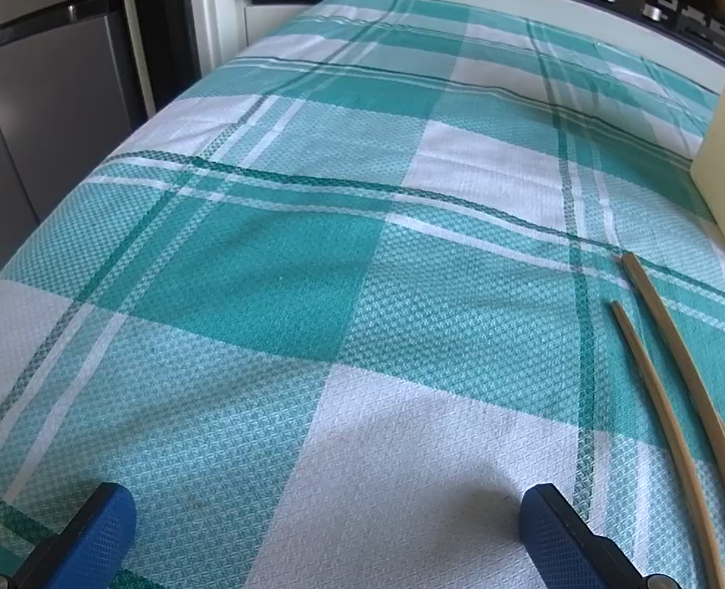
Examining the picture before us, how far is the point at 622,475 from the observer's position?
111 millimetres

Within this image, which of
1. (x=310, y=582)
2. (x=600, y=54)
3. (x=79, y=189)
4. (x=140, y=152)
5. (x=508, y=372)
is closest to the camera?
(x=310, y=582)

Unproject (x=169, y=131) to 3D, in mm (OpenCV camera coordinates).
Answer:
(-108, -97, 234)

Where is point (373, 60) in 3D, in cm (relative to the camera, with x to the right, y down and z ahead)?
(1.2, -18.9, 33.2)

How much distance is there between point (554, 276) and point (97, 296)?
6.73 inches

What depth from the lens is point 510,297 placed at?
0.519ft

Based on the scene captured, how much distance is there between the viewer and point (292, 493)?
105mm

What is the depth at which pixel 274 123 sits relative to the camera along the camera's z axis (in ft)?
0.783

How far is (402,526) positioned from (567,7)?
2.215ft

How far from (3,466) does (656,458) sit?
20.2 centimetres

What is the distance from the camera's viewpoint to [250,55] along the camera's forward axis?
34.0 cm

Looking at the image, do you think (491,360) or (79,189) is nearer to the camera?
(491,360)

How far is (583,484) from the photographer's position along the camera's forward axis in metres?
0.109

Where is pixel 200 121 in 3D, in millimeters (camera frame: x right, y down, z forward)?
(-91, -103, 240)

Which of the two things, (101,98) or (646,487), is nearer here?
(646,487)

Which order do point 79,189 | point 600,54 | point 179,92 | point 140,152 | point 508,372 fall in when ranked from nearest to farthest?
point 508,372 → point 79,189 → point 140,152 → point 600,54 → point 179,92

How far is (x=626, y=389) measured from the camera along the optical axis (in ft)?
0.433

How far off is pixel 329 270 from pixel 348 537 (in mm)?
91

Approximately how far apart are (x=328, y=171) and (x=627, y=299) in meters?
0.141

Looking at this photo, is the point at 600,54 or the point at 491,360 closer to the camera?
the point at 491,360

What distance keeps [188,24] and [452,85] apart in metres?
0.477

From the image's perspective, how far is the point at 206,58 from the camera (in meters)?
0.598

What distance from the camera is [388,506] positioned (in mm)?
104
